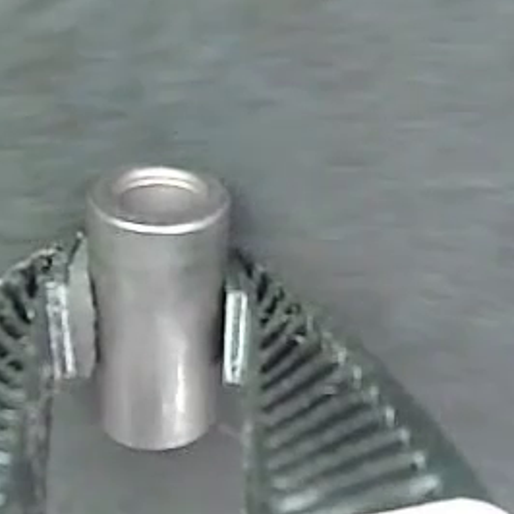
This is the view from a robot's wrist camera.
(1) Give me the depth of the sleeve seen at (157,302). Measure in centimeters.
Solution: 11 centimeters.
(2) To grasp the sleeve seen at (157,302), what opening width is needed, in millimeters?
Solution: 16 millimeters.
